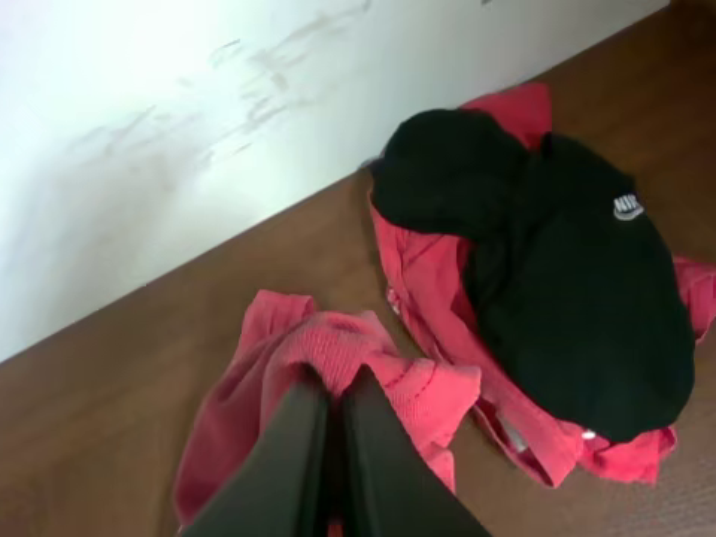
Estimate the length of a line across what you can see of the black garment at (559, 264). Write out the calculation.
Physical span ≈ 33.8 cm
Opposite edges: (438, 111), (678, 414)
Apparent span = √((678 - 438)² + (414 - 111)²) = 387 px
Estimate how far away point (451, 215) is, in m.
0.422
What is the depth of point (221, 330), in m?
0.516
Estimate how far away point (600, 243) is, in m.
0.382
